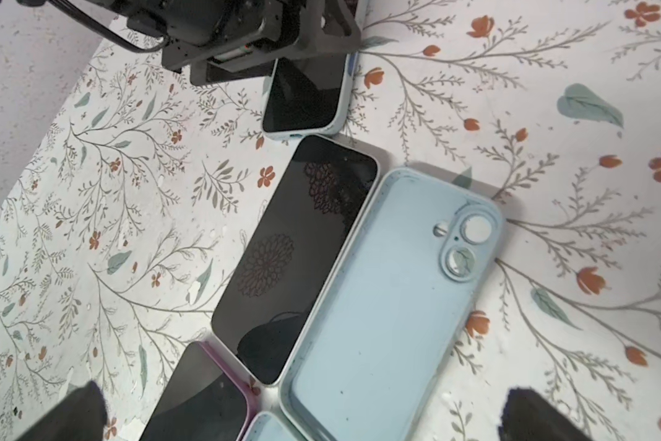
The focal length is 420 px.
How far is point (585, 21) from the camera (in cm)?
23.2
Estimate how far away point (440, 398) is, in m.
0.205
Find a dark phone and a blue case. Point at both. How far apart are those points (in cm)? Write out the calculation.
Dark phone: at (329, 177), depth ≈ 27.7 cm
Blue case: at (391, 311), depth ≈ 23.3 cm
Gap across the image ≈ 7.7 cm
Depth gap = 27.7 - 23.3 = 4.4 cm
Distance = √(gap across the image² + depth gap²) = √(7.7² + 4.4²) = 8.9 cm
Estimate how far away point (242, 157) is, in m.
0.340
